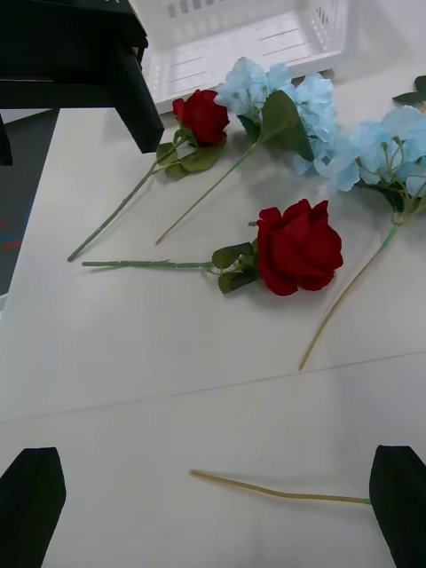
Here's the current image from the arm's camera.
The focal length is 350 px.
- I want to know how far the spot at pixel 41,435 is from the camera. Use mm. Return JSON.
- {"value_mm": 344}
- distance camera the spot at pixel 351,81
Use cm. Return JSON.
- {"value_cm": 52.5}
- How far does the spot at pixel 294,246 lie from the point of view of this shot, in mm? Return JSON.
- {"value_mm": 317}
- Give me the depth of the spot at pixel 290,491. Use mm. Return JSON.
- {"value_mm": 266}
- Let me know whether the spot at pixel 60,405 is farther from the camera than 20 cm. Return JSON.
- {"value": true}
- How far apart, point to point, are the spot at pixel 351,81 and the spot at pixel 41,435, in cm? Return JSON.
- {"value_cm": 62.5}
